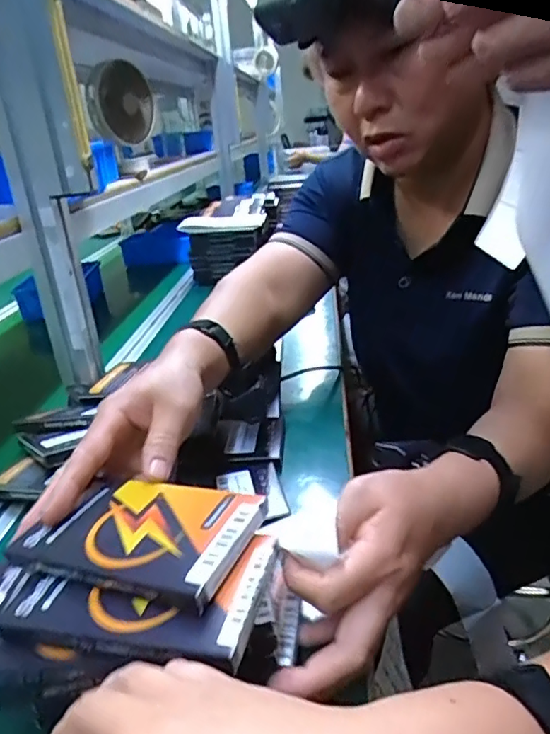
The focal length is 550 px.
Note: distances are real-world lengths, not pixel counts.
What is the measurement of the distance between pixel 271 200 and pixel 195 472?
986 millimetres

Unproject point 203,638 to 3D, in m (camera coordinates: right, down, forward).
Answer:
(-0.033, 0.124, 0.252)

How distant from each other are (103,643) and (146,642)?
2.4cm

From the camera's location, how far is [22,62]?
52.7 cm

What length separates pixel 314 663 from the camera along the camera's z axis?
298mm

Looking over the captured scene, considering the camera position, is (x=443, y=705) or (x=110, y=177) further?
(x=110, y=177)

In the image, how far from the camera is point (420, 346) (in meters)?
0.678

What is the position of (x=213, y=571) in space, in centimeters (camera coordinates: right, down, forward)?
(-3.1, 10.1, 27.2)

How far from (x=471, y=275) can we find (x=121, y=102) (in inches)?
29.39

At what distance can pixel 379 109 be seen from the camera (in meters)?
0.525

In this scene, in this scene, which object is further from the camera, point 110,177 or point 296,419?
point 110,177

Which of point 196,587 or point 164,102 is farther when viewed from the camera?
point 164,102

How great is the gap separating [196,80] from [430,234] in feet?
3.642

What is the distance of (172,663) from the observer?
24.3cm

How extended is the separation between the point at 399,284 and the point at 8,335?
26.55 inches

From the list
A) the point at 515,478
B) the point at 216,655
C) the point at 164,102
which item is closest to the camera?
the point at 216,655

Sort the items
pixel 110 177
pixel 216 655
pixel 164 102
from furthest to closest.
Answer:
pixel 164 102, pixel 110 177, pixel 216 655

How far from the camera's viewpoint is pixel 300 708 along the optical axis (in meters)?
0.203

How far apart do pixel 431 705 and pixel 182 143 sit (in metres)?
1.578

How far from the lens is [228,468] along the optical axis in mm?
529

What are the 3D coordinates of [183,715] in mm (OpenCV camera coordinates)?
(-33, 125, 198)

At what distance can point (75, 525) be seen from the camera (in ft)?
1.062

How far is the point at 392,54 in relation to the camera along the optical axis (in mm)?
466
